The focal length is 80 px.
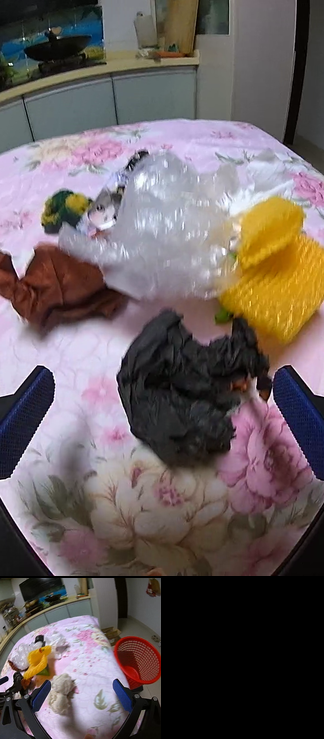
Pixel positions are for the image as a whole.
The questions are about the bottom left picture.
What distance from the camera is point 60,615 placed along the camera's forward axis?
3.386 feet

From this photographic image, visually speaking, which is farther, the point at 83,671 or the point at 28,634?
the point at 28,634

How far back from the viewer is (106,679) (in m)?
0.162

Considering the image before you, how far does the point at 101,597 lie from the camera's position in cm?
71.8

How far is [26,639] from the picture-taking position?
0.440 metres

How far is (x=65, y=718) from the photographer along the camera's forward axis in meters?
0.123

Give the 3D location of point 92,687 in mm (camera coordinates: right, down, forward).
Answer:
(26, 65, 158)

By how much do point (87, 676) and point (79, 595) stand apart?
5.312 ft

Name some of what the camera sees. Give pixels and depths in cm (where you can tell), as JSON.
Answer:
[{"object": "cream crumpled cloth", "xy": [60, 692], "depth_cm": 13.3}, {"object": "red mesh wastebasket", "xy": [138, 662]}]

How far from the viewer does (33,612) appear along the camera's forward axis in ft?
3.276

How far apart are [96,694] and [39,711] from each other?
15.1 centimetres

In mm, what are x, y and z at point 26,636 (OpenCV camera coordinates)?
(-432, -178, 474)

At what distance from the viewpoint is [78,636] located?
29.4cm

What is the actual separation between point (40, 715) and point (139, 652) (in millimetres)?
437

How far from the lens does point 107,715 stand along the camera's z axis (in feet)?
0.370

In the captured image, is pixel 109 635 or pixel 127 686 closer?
pixel 127 686

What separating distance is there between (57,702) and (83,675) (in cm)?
8.9

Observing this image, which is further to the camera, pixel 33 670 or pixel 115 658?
pixel 115 658
